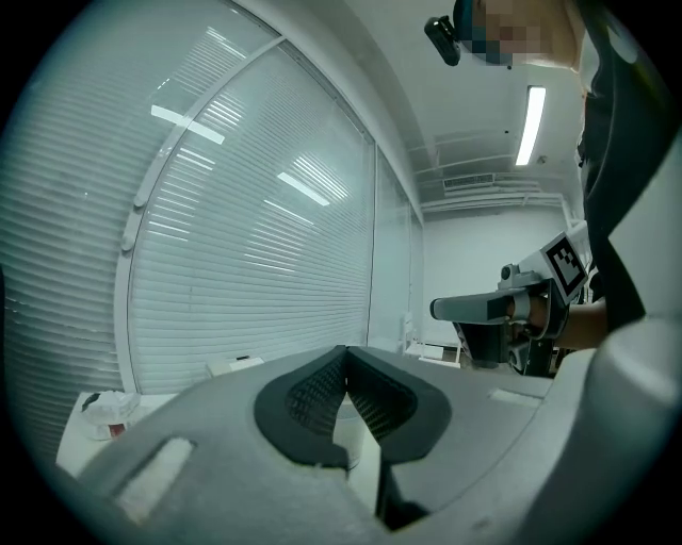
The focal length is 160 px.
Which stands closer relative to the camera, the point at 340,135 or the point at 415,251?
the point at 340,135

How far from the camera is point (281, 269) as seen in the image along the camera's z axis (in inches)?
21.45

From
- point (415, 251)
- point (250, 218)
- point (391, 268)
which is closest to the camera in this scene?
point (250, 218)

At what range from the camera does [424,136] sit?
1823 millimetres

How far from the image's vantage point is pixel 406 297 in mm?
1788

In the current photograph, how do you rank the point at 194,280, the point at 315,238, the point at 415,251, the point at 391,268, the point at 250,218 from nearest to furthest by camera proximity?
the point at 194,280 < the point at 250,218 < the point at 315,238 < the point at 391,268 < the point at 415,251

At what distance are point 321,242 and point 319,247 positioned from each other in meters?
0.028

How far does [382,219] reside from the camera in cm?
122.9

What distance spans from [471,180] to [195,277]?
3.345 metres

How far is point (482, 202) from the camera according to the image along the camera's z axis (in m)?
2.151

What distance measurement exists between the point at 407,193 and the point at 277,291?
2.088 metres

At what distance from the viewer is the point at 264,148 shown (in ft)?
1.494

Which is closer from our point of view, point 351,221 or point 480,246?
point 351,221

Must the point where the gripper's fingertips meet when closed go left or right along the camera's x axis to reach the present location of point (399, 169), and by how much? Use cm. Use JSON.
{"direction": "right", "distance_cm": 65.9}

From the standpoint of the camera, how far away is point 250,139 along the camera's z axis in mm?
409

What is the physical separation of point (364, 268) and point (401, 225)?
961 millimetres

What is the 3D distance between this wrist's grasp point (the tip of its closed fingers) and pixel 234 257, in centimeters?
44.9

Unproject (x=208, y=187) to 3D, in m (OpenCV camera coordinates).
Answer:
(-0.366, -0.227, 0.332)

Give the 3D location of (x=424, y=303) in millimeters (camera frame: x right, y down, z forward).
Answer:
(1510, 606, 2759)

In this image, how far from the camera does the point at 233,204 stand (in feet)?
1.306

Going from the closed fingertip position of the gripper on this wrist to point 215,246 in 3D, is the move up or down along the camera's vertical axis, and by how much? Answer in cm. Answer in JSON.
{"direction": "up", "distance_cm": 12.1}

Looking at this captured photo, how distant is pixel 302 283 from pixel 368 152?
3.865ft

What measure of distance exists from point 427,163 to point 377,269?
99.73 inches

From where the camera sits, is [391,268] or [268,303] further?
[391,268]

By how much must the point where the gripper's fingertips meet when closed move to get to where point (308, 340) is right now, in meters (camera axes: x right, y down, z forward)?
(-0.152, 0.234, 0.521)

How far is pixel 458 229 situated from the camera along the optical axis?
2625 millimetres

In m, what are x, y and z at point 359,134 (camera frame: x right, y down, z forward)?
(0.129, -1.061, 1.020)
